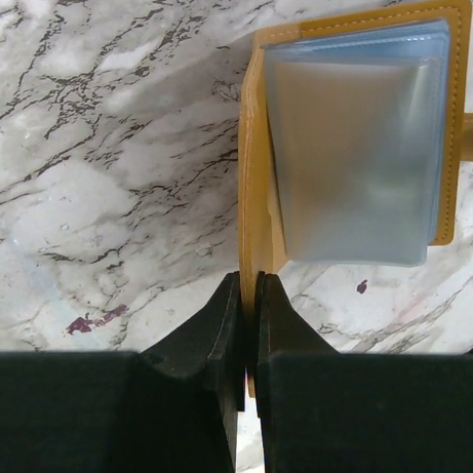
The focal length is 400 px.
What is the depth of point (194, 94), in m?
0.15
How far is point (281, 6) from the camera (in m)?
0.15
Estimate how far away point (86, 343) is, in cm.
17.6
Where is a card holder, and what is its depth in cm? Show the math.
Pixel: (472, 136)
Opposite edges: (346, 15), (387, 257)
Size in pixels = √((387 - 346)² + (257 - 15)²) = 245 px
Real size ≈ 9.7 cm
Depth = focal length × real size / size in pixels = 400 × 9.7 / 245 = 15.8 cm
